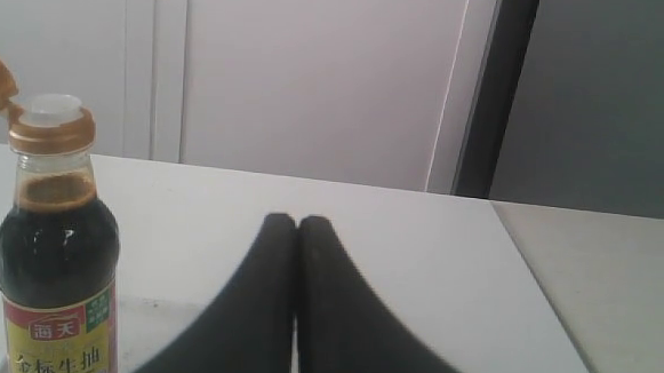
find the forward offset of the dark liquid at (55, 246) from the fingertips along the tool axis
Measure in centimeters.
15.7 cm from the fingertips.
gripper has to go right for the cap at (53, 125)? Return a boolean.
false
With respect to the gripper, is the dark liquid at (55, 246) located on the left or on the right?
I'd say left.
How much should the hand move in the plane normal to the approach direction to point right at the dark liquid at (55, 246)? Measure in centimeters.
It's 12.6 cm to the left and 10.3 cm down in the gripper's frame.
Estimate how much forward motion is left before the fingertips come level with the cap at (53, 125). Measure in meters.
About 0.166 m, forward only.
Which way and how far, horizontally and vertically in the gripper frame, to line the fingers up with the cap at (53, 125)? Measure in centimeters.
The sideways and vertical offset from the gripper's axis to the cap at (53, 125) is 12.1 cm to the left and 3.7 cm down.
